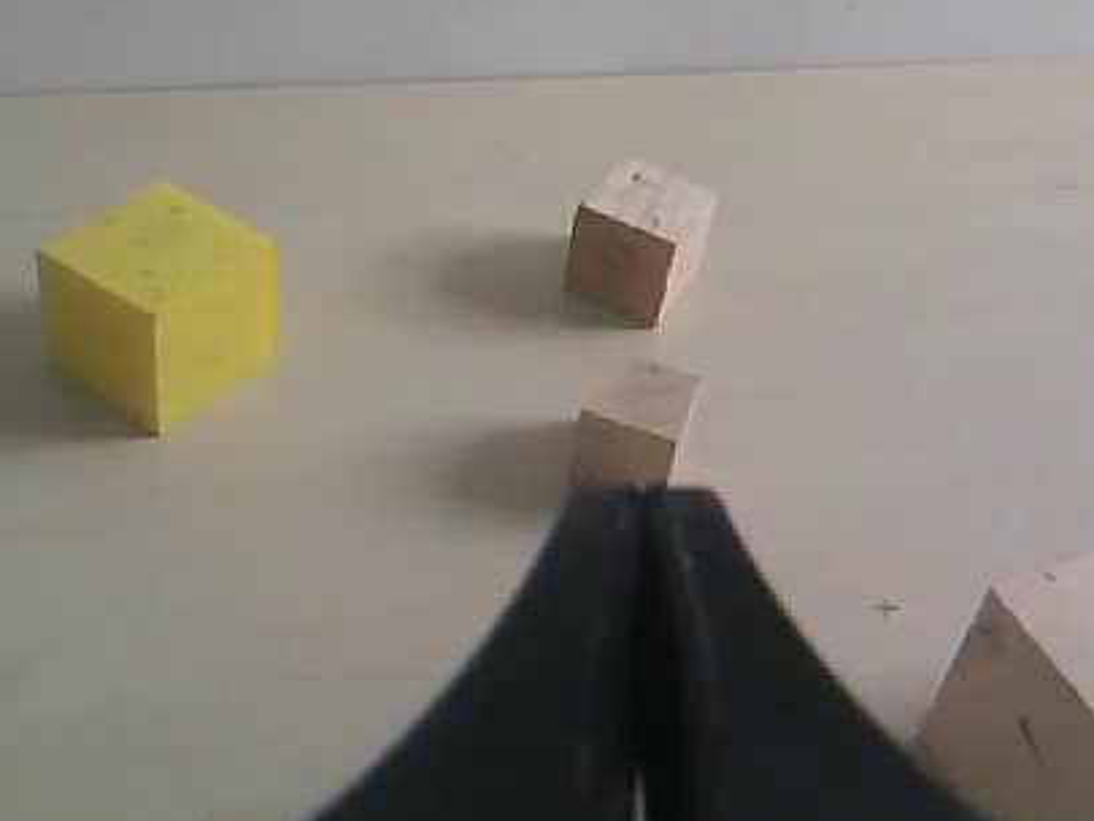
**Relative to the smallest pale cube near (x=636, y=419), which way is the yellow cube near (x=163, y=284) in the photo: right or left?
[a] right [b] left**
b

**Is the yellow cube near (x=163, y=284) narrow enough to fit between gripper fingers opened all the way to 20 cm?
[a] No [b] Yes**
b

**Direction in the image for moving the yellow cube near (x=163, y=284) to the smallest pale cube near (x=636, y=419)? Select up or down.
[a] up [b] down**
b

